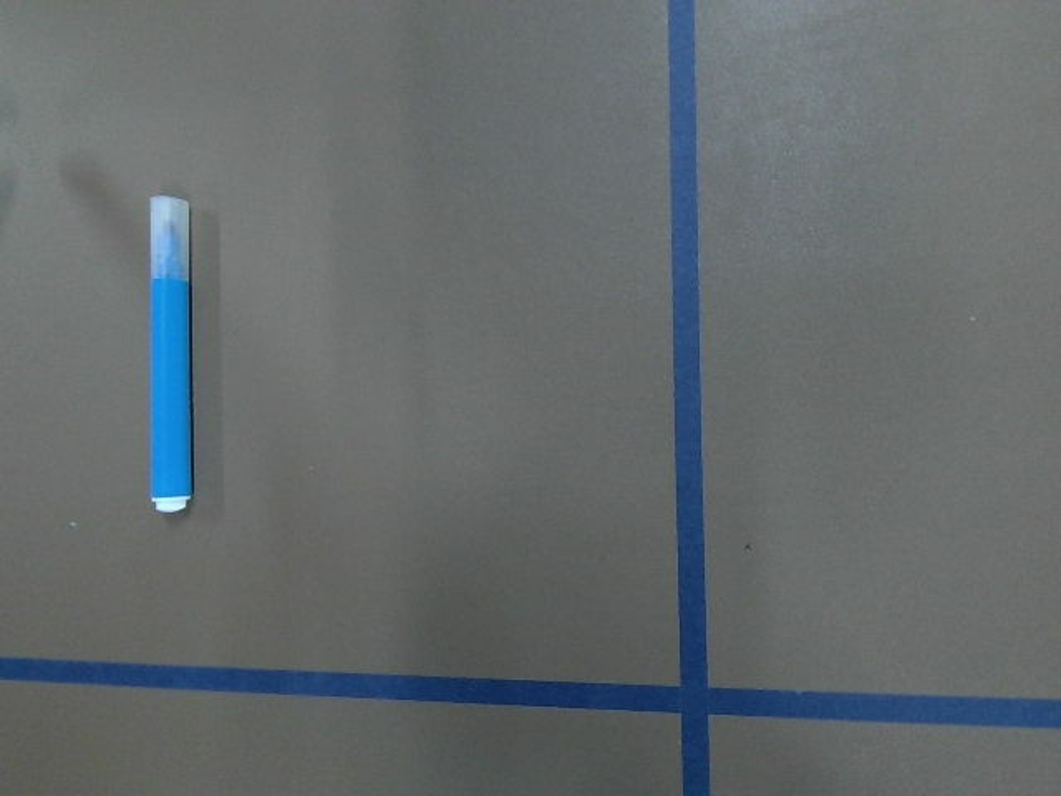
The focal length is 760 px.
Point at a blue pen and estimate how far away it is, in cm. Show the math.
Pixel: (171, 286)
Endpoints: (171, 198), (171, 511)
Apparent size = 511 - 198 = 313 px
Real size ≈ 13.4 cm
Distance from the camera = focal length * real size / apparent size = 760 * 13.4 / 313 = 32.5 cm
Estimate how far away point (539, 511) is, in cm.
30.2
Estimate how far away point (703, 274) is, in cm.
29.5
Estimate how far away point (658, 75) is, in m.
0.302
